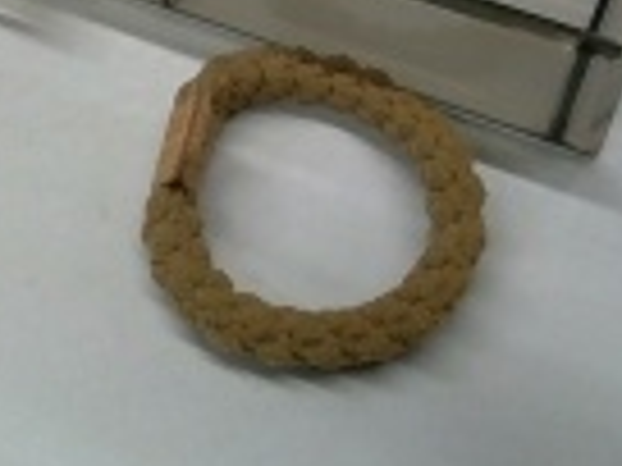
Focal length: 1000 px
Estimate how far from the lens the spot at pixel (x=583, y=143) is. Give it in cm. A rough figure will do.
Depth: 16 centimeters.

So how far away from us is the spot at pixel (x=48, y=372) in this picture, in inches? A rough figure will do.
Its depth is about 6 inches.

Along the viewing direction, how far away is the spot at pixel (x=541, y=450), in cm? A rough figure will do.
14 centimeters, roughly.

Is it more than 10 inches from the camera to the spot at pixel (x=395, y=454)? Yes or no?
no

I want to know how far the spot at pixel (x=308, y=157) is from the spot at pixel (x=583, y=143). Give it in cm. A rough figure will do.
They're about 4 centimeters apart.

